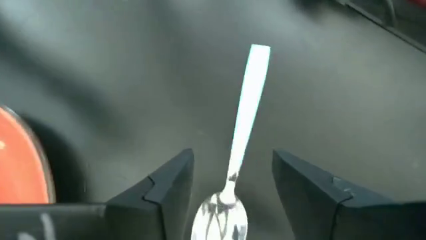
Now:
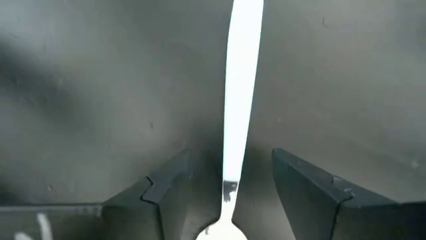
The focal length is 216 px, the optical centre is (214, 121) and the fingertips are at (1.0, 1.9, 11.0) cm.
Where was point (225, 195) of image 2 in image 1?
[230, 176]
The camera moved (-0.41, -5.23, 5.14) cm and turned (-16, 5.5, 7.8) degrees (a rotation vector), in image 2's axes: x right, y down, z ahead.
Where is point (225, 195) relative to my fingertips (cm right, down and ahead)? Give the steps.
Match in image 1: (230, 176)
Lens distortion: small
Without the rotation = (230, 176) rotated by (16, -5.5, -7.8) degrees = (212, 113)
Parallax in y = 113 - 195 = -82 px
Pixels from centre = 113 - 121 = -8 px
Depth = (focal length * move down - pixels from centre * move ahead) / parallax = (216 * (-5.23) - (-8) * 5.14) / (-82) = (-1129.68 - (-41.12)) / (-82) = -1088.56 / (-82) = 13.3 cm
Right of the camera = (x - centre x) * depth / focal length = (225 - 214) * 13.3 / 216 = 0.7 cm
Down from the camera = (y - centre y) * depth / focal length = (195 - 121) * 13.3 / 216 = 4.6 cm
Offset = (right, down, depth) - fingertips = (0.7, 4.6, 13.3) - (1.0, 1.9, 11.0) = (-0.3, 2.7, 2.3) cm
Would closing now pinch that exact spot? no
